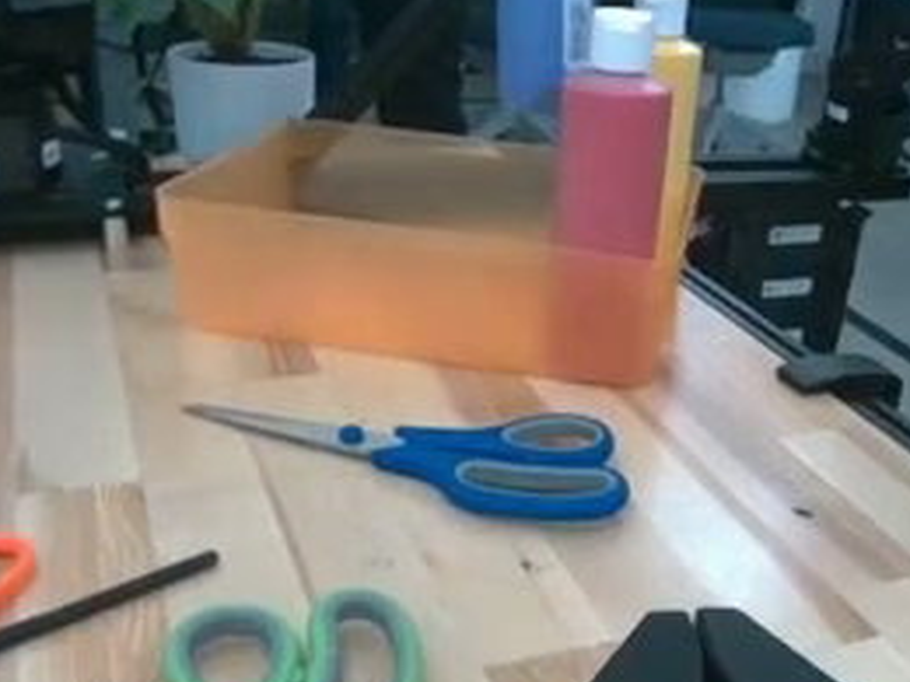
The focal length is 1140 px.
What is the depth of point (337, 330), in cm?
55.4
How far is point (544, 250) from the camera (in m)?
0.512
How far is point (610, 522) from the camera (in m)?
0.438
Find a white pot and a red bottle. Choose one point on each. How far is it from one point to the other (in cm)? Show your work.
White pot: at (239, 103), depth ≈ 73.4 cm
Red bottle: at (614, 127), depth ≈ 49.0 cm
Offset in the image plane ≈ 25.6 cm
Depth offset = 73.4 − 49.0 = 24.4 cm
Straight-line distance = √(offset in the image plane² + depth offset²) = √(25.6² + 24.4²) = 35.4 cm
